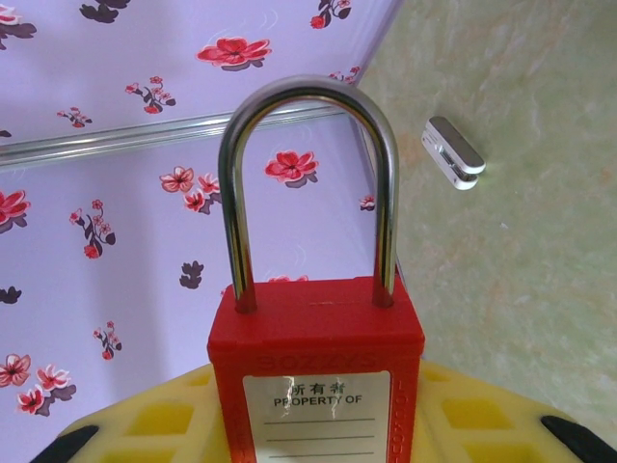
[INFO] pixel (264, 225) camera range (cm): 80.1
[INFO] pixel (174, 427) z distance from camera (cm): 7.1
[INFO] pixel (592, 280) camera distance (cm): 34.2
